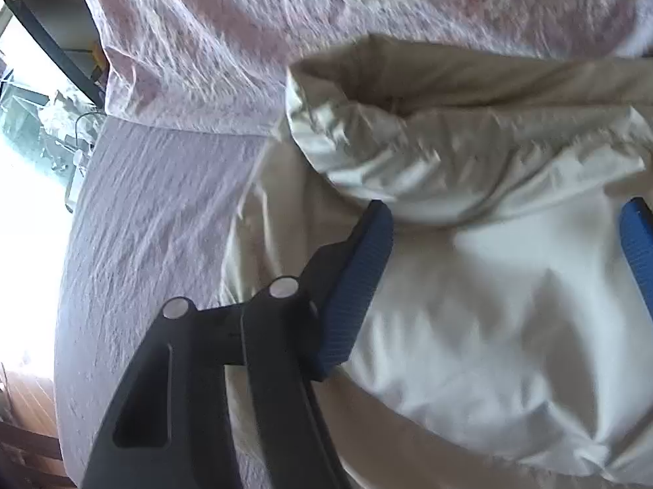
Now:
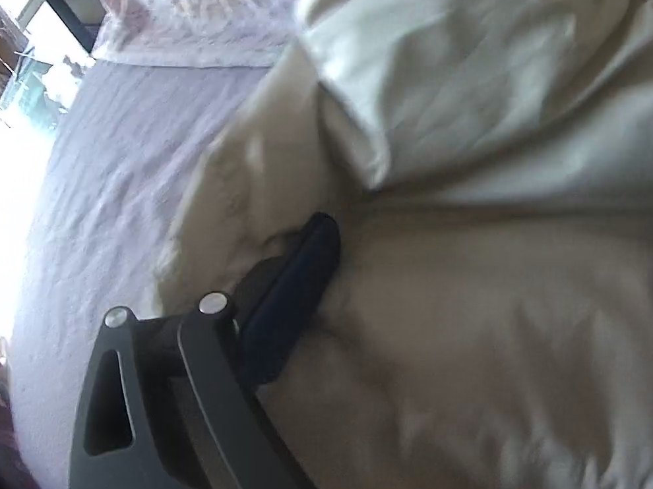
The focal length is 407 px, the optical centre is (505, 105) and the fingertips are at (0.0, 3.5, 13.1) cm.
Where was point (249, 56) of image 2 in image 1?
[259, 129]
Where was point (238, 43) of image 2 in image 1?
[248, 117]
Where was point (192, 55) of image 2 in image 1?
[209, 124]
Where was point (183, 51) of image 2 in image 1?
[199, 119]
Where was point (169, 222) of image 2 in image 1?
[215, 254]
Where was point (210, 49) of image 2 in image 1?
[224, 120]
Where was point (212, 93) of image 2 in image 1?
[231, 156]
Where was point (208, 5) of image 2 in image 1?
[216, 84]
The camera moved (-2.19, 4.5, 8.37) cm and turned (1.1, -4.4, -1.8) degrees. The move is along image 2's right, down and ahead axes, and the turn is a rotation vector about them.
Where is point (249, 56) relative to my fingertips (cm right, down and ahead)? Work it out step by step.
In image 1: (259, 129)
Lens distortion: too large to triangulate
Depth by eye ≈ 20.1 cm
Right of the camera ≈ -14.9 cm
Down from the camera ≈ -2.8 cm
Offset = (right, down, depth) − fingertips = (-14.9, -2.8, 20.1) − (0.0, 3.5, 13.1) = (-14.9, -6.3, 7.0) cm
Would closing now pinch that exact spot? no
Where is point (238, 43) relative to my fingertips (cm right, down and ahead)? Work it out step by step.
In image 1: (248, 117)
Lens distortion: too large to triangulate
Depth by eye ≈ 20.3 cm
Right of the camera ≈ -16.0 cm
Down from the camera ≈ -3.7 cm
Offset = (right, down, depth) − fingertips = (-16.0, -3.7, 20.3) − (0.0, 3.5, 13.1) = (-16.0, -7.2, 7.2) cm
Would closing now pinch that exact spot? no
